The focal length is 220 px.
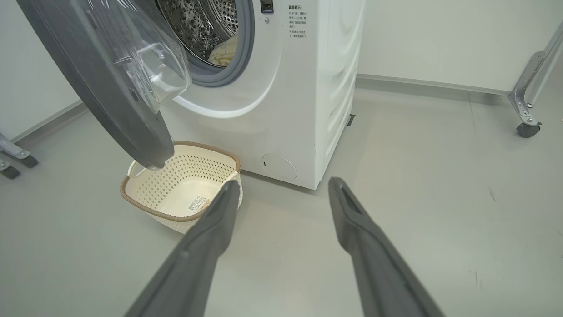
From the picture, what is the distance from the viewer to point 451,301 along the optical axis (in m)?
0.435

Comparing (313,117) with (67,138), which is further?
(67,138)

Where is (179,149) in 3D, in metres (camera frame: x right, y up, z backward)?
(-0.304, 0.027, -0.679)

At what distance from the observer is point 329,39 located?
15.46 inches

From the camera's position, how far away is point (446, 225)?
1.803ft

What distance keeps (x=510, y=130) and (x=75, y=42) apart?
1.158m

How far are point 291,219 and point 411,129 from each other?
56.7cm

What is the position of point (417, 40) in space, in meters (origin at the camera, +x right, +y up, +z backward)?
(0.513, 0.447, -0.831)

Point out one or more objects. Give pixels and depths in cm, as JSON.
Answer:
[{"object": "clothes", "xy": [221, 54], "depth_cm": 65.5}]

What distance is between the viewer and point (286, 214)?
0.620 metres

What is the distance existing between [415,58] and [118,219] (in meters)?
1.186

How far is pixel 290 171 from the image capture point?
0.620m

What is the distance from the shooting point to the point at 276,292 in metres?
0.483

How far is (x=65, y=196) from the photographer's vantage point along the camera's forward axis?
770 millimetres

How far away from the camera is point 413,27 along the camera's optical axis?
0.805 m

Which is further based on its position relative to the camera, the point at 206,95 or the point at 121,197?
the point at 121,197

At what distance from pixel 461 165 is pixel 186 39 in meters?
0.882

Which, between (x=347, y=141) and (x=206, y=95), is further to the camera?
(x=347, y=141)
